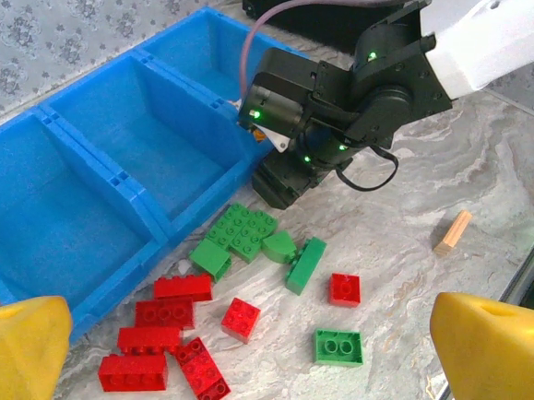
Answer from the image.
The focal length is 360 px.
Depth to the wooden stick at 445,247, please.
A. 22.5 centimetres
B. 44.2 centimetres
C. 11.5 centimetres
B
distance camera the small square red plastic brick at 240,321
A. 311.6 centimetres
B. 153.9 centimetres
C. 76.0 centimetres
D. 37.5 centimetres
D
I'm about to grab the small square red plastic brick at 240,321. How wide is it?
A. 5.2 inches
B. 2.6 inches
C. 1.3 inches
C
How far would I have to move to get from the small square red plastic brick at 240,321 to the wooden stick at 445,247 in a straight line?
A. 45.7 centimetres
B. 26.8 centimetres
B
